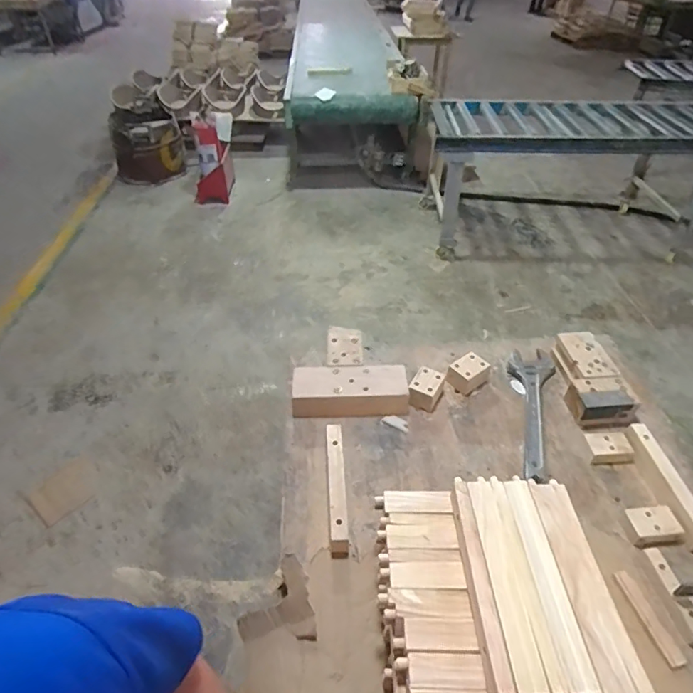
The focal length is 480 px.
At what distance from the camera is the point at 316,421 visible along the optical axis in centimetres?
96.2

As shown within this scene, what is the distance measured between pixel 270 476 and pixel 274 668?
1.113 m

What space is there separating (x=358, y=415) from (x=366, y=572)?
0.308 meters

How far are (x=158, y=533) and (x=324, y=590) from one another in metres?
1.083

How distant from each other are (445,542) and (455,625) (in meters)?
0.103

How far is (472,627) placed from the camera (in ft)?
1.878

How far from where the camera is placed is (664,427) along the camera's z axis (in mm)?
962

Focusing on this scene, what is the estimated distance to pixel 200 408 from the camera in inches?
81.44

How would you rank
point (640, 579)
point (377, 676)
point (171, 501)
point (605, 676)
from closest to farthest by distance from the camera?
1. point (605, 676)
2. point (377, 676)
3. point (640, 579)
4. point (171, 501)

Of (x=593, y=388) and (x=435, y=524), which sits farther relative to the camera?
(x=593, y=388)

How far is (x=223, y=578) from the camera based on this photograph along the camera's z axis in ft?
4.969

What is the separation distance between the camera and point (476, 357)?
103.0 centimetres

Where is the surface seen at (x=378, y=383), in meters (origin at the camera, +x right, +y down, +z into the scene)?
(0.063, 0.075, 0.956)

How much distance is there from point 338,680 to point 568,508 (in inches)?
14.92

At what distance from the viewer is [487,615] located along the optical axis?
21.73 inches

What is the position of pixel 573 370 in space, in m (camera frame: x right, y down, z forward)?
(0.472, 0.050, 0.997)

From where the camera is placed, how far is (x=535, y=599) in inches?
21.99

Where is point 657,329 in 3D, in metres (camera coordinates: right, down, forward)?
(1.576, -0.085, 2.421)

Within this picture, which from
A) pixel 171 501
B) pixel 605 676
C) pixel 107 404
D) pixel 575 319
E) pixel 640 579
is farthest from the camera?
pixel 575 319

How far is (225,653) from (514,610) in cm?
107.0

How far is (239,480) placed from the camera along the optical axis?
1753 mm

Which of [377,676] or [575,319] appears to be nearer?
[377,676]

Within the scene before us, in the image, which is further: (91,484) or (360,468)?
(91,484)
